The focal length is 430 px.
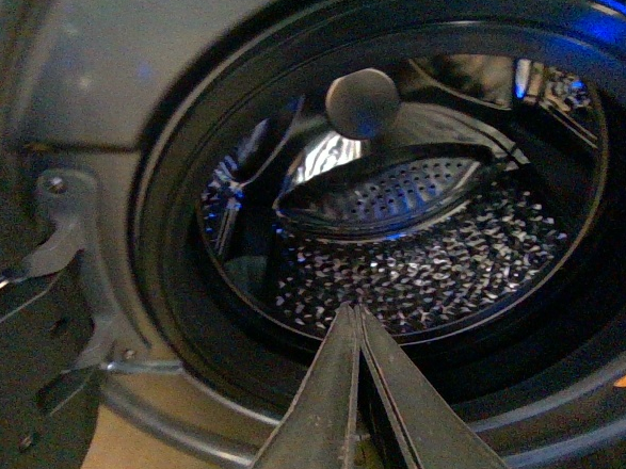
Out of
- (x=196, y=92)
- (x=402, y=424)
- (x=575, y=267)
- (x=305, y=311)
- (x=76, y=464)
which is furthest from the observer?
(x=305, y=311)

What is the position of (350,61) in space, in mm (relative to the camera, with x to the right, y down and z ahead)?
(17, -79, 195)

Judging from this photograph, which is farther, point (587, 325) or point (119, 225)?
point (587, 325)

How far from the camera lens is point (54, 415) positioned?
0.802 ft

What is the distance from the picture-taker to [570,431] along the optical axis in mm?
375

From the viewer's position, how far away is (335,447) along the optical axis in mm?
60

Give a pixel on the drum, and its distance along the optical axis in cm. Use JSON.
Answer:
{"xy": [445, 255], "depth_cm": 68.0}

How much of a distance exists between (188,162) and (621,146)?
29.1 cm

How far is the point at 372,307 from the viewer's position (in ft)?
2.120

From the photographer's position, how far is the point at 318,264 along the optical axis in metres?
0.716

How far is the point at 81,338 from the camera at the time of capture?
9.94 inches

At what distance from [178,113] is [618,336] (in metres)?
0.338

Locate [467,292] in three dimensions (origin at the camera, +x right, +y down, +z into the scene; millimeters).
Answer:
(222, 84, 615)

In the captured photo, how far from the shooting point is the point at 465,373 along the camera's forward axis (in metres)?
0.397

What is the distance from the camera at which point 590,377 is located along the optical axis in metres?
0.336

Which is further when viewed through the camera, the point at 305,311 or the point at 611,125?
the point at 305,311

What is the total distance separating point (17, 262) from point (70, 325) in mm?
57

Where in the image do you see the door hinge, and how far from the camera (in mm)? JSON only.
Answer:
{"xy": [62, 223], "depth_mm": 229}

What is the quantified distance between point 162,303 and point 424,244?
0.524m
